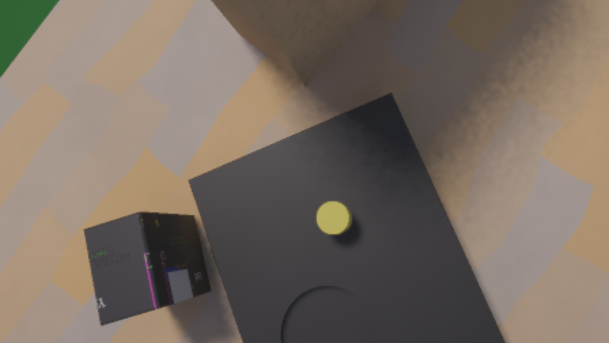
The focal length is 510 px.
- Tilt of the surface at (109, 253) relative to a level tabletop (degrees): 0
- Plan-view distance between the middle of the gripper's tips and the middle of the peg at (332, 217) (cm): 5
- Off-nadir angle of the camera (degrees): 12
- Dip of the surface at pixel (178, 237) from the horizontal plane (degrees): 90
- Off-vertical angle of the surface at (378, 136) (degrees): 90
